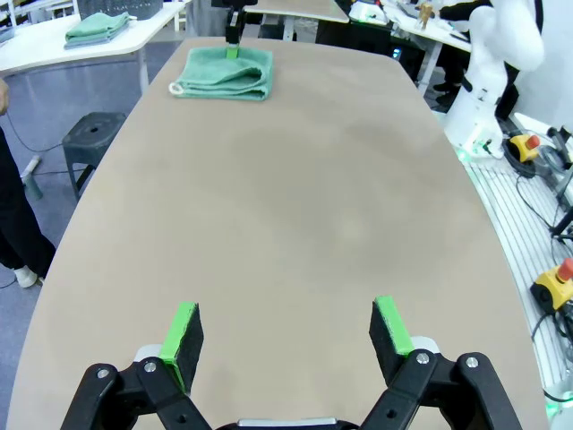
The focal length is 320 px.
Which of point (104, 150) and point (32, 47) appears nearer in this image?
point (32, 47)

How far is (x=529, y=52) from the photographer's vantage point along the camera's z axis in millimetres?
493

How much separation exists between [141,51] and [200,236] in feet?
3.01

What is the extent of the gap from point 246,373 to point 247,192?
22.8cm

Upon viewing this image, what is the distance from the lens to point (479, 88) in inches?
26.24

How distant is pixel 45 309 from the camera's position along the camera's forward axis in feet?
0.91

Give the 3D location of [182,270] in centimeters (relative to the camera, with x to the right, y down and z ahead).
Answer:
(-11.0, 5.3, 33.4)

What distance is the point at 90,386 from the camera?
0.08 m

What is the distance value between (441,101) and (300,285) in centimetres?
261.3

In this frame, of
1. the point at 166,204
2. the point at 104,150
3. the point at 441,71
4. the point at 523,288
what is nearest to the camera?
the point at 166,204

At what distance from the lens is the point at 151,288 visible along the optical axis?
0.32 metres

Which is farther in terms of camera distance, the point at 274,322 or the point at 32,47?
the point at 32,47

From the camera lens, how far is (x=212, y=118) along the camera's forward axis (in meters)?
0.52

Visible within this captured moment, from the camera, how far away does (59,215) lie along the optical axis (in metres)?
1.41

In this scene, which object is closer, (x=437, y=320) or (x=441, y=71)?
(x=437, y=320)

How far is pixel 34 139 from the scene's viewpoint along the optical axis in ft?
5.77

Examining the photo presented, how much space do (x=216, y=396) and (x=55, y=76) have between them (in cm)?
338.8

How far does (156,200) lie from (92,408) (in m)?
0.35

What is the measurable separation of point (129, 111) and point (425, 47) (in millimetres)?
2391

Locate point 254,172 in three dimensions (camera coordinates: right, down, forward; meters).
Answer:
(-0.042, -0.067, 0.444)

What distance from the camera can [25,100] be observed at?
208.0cm

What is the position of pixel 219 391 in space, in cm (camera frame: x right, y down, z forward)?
(-5.8, 15.3, 25.9)

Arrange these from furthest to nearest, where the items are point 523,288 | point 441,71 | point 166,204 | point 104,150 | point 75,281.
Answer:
1. point 441,71
2. point 104,150
3. point 523,288
4. point 166,204
5. point 75,281
